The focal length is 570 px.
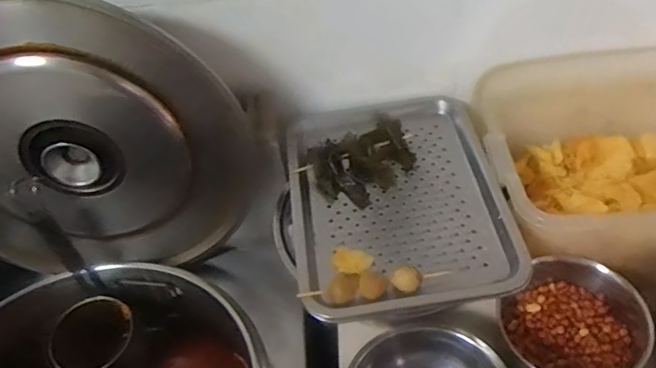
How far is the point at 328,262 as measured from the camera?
666 mm

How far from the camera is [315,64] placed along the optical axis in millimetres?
877

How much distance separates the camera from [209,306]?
96.2 cm

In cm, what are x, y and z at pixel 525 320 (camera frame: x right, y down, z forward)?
(26.5, 18.3, 74.2)

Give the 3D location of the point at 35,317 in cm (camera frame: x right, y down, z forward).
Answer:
(-41.6, 19.1, 82.2)

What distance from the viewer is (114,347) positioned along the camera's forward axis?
0.835m

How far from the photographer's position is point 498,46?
2.567ft

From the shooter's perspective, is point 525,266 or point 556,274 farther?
point 556,274

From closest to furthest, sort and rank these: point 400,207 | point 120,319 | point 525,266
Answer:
point 525,266 < point 400,207 < point 120,319

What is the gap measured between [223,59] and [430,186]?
33.8 cm

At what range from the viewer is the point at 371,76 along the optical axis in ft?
2.928

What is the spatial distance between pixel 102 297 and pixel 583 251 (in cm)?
67.9

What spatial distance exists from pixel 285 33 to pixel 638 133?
0.564 m

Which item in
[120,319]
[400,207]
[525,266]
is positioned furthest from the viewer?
[120,319]

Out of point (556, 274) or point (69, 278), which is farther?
point (69, 278)

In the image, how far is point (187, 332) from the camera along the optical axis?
965 mm

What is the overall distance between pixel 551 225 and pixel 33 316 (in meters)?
0.718

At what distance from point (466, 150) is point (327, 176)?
7.63 inches

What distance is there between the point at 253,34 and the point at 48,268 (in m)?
0.463

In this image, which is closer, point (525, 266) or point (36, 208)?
point (525, 266)

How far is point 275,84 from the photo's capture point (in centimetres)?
83.9

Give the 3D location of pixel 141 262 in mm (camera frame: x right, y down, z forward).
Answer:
(-283, 121, 875)

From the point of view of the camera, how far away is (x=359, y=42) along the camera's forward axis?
87.2 cm
